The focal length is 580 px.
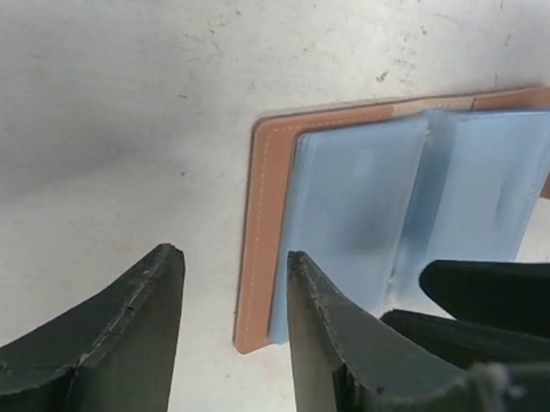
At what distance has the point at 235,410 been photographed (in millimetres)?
267

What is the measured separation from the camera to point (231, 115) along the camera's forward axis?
0.621ft

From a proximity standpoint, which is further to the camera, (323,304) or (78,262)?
(78,262)

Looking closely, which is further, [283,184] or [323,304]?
[283,184]

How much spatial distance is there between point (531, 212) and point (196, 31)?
0.229 meters

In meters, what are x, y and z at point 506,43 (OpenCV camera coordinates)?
(0.096, -0.068, 0.242)

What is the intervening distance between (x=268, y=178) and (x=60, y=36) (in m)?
0.088

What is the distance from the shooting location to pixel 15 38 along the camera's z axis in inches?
5.65

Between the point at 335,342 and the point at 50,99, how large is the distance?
0.364 ft

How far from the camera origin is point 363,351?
0.082m

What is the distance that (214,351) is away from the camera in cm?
23.9

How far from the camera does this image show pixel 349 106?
214 millimetres

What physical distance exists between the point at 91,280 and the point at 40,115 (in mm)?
61

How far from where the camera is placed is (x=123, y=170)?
0.583 ft

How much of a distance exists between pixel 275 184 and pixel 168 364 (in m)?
0.096

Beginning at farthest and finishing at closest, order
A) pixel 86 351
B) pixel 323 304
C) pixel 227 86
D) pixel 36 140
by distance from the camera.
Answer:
pixel 227 86
pixel 36 140
pixel 323 304
pixel 86 351

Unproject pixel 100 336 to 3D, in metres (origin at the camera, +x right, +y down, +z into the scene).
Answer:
(-0.026, 0.020, 0.087)

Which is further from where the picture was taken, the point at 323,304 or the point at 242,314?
the point at 242,314

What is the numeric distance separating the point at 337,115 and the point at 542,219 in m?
0.178

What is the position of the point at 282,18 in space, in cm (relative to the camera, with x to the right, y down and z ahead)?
(0.2, -5.9, 18.1)

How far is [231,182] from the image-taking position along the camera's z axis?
7.96 inches

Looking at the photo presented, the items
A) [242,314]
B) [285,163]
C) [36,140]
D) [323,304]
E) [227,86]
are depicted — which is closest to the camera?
[323,304]

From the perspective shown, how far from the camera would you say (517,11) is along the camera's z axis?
9.32 inches
